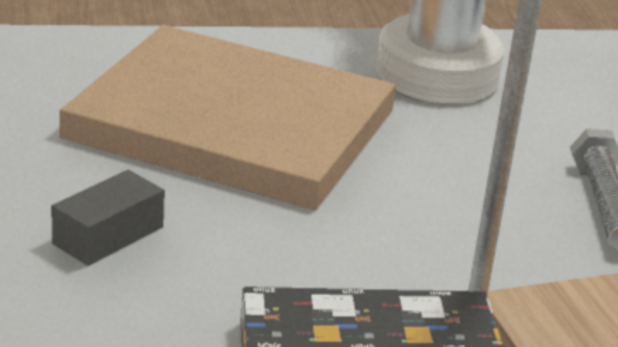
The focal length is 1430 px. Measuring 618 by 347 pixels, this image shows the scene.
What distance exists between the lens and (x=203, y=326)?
31.98 inches

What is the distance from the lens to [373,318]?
2.586 feet

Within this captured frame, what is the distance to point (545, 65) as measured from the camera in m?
1.14

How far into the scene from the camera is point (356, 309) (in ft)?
2.60

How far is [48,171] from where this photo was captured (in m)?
0.94

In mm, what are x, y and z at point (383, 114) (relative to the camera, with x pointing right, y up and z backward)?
(53, 42, -1026)

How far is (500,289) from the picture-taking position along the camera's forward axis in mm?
851

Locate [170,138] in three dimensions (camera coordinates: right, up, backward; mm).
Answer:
(-91, 23, -944)

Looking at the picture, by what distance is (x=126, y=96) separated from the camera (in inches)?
38.90

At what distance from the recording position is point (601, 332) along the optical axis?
82.3 cm

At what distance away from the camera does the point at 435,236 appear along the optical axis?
0.91 meters
